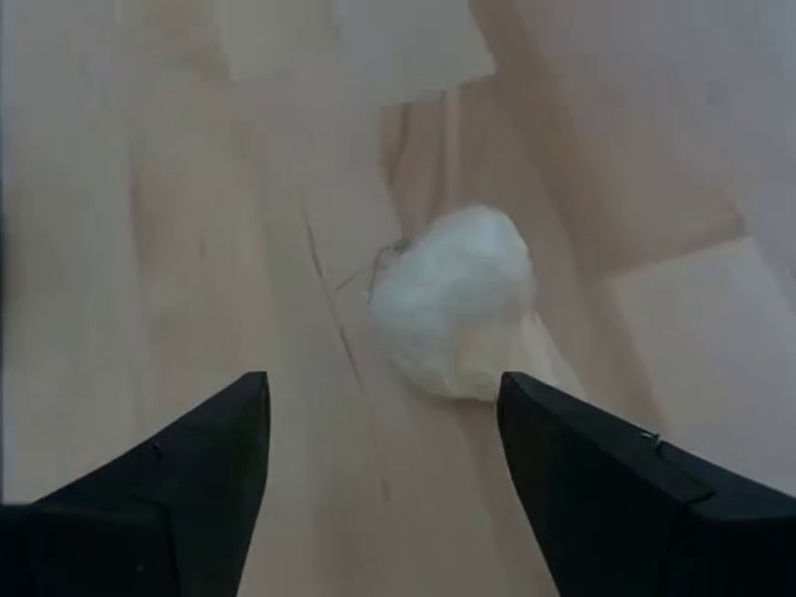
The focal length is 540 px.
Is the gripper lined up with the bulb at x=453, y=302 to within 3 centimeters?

yes

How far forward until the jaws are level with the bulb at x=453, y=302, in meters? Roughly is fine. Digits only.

0.02

